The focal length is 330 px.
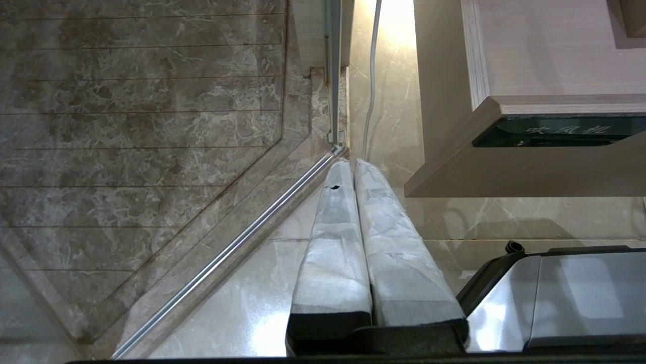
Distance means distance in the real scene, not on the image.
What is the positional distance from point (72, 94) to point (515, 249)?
34.39 inches

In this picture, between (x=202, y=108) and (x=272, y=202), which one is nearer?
(x=272, y=202)

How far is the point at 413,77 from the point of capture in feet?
2.280

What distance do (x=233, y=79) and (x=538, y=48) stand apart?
539 millimetres

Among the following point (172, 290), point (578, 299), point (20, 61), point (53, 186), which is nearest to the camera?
point (578, 299)

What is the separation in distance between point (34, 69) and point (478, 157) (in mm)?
903

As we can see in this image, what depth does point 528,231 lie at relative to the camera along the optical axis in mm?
613

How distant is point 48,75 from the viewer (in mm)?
707

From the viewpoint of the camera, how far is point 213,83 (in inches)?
27.08

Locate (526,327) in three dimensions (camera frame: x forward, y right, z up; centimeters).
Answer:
(36.0, 22.5, -15.3)

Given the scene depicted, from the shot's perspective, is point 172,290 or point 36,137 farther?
point 36,137

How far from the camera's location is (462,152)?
0.246 metres

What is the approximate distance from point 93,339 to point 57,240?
197 millimetres

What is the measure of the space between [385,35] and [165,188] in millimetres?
562

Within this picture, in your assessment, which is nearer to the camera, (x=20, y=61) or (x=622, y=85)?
(x=622, y=85)

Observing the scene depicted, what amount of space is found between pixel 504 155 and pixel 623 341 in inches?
11.10

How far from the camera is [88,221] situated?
24.41 inches

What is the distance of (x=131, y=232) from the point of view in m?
0.612

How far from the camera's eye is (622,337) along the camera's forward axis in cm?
35.5

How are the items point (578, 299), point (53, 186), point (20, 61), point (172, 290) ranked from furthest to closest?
point (20, 61), point (53, 186), point (172, 290), point (578, 299)

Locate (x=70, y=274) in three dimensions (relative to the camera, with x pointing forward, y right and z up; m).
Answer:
(0.602, -0.460, -0.158)

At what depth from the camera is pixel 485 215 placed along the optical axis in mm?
621

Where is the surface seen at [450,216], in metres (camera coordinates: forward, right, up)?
(0.623, 0.244, -0.053)
